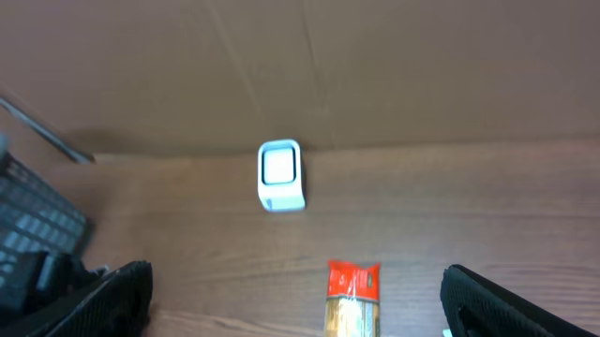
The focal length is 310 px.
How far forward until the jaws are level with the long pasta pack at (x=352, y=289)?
Roughly 0.280 meters ahead of the tips.
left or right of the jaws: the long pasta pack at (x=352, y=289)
Right!
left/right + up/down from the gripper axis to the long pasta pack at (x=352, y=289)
It's 0.085 meters to the right and 0.299 meters down in the gripper's frame.
